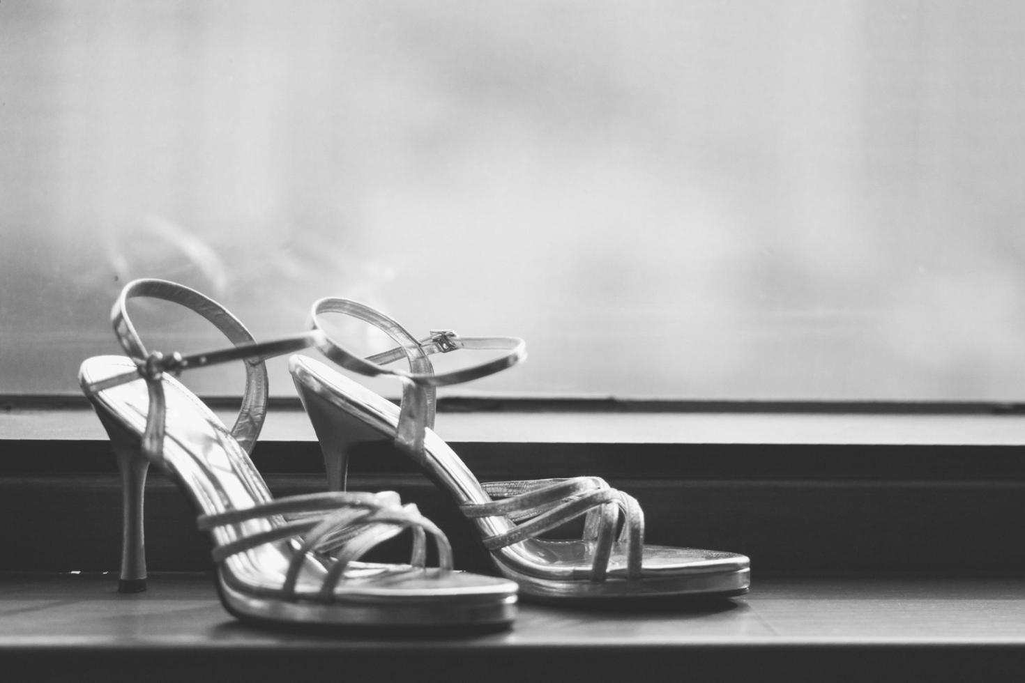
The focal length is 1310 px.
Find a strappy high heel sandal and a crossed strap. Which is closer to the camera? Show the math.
Strappy high heel sandal: pixel (498, 503), depth ≈ 57.7 cm
Crossed strap: pixel (330, 532), depth ≈ 50.6 cm
Comparison: 50.6 < 57.7
Closer: crossed strap
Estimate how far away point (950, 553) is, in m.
0.690
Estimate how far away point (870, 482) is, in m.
0.691
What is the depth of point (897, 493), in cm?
68.8
